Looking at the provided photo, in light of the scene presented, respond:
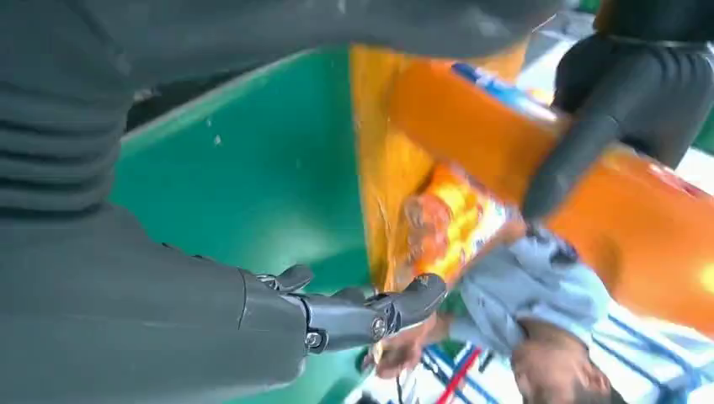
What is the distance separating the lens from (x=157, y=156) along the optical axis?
20.5 cm

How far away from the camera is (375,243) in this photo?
0.479m

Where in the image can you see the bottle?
(505, 159)

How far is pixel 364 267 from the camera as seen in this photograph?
50.2 cm
